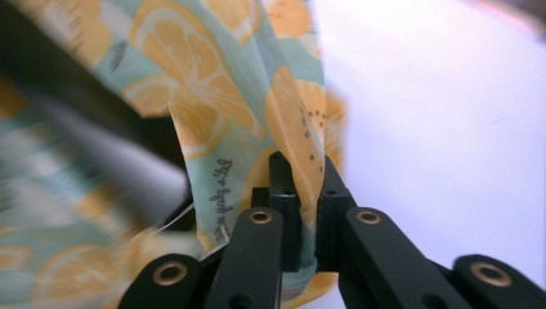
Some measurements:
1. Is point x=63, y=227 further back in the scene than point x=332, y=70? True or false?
false
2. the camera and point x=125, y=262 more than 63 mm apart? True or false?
true
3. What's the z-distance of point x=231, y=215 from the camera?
142 mm
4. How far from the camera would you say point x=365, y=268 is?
61 mm
